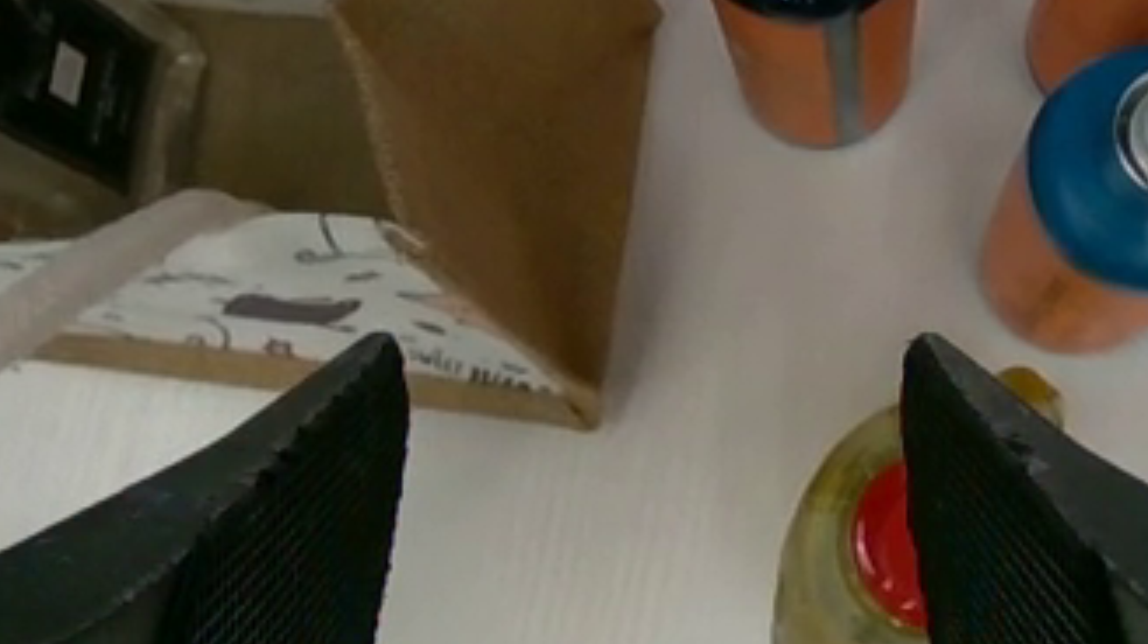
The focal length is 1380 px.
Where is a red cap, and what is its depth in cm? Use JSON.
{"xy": [880, 516], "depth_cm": 23.2}
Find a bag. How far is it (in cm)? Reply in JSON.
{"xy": [257, 26], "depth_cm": 47.3}
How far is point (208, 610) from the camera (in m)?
0.09
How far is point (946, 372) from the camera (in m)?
0.13
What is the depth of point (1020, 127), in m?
0.44
